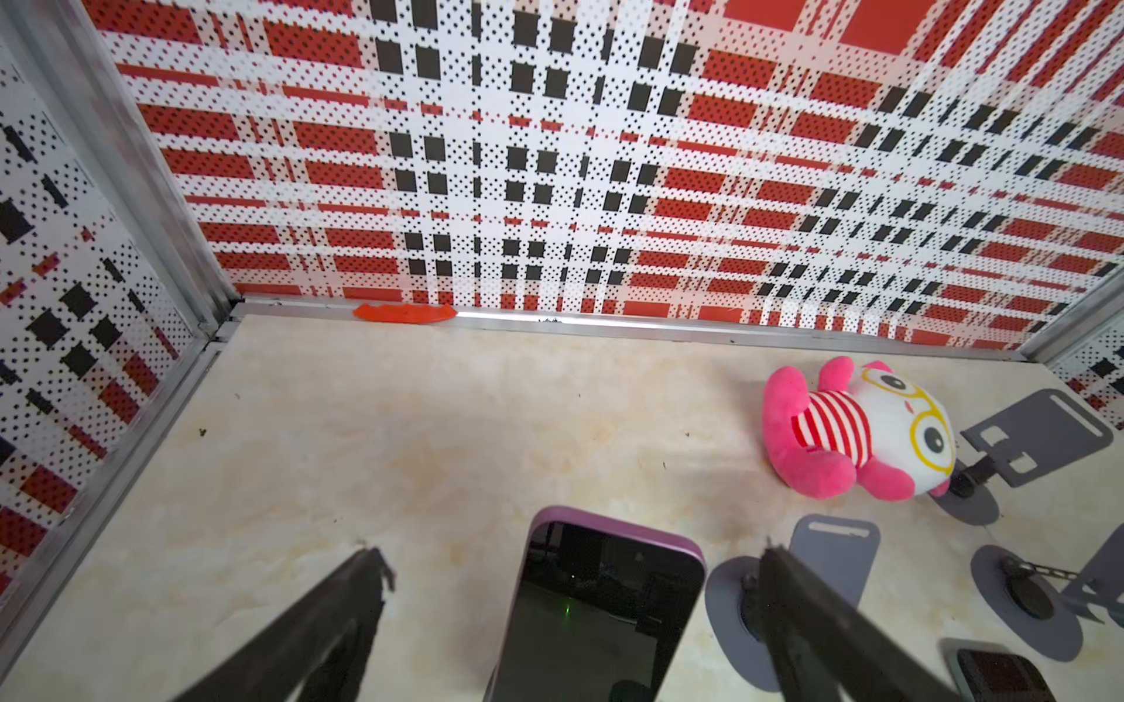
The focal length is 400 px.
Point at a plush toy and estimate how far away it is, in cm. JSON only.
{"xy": [864, 432], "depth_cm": 36.8}
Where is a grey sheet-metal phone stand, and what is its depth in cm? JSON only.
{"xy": [1032, 440], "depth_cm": 37.2}
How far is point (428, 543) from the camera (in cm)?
30.7
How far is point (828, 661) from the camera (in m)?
0.07
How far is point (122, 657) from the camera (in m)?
0.24
